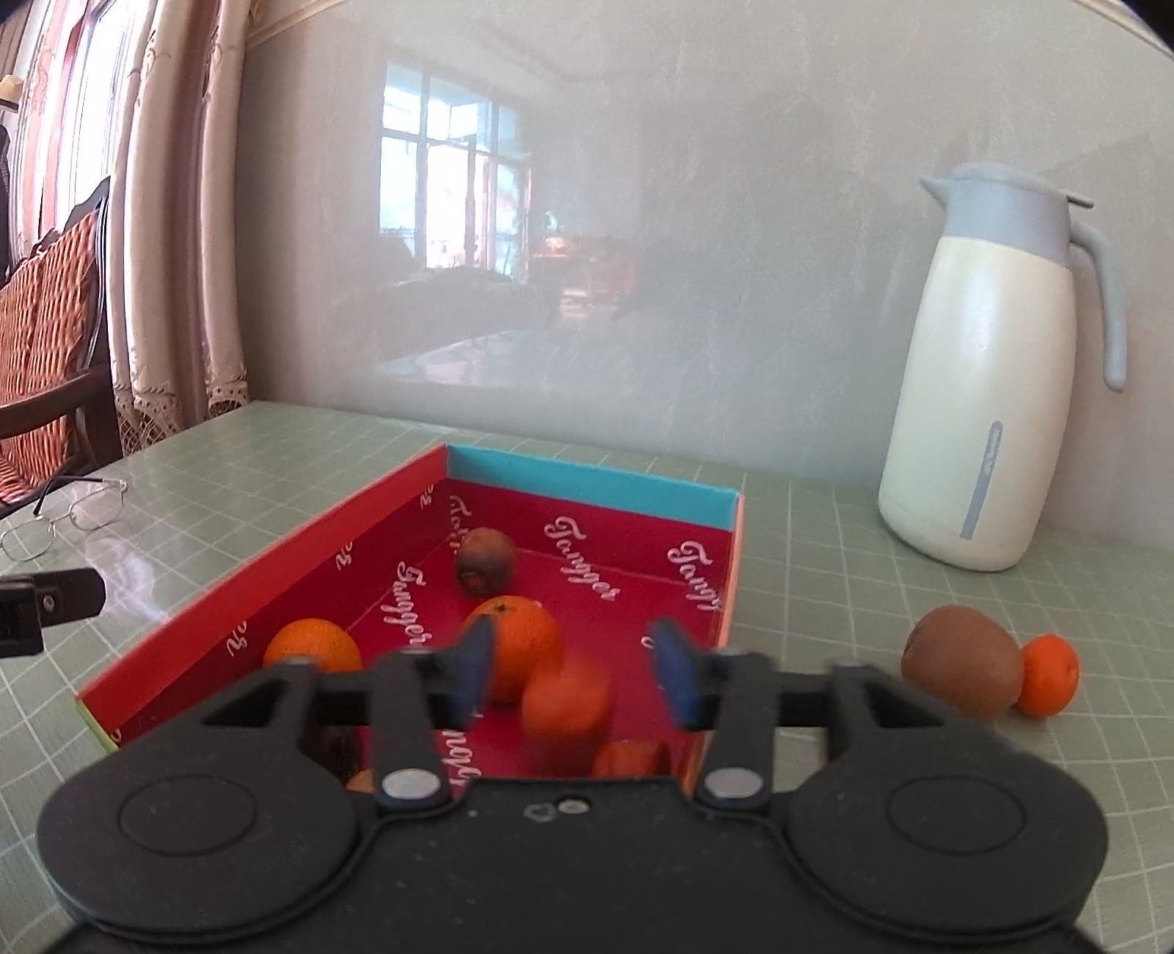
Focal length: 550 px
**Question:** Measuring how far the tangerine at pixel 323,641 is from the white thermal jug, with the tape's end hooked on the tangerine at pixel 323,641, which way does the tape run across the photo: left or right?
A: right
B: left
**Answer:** A

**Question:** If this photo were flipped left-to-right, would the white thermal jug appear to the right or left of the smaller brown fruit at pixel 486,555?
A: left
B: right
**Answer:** A

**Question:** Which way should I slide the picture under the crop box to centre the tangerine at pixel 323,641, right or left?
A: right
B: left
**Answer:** A

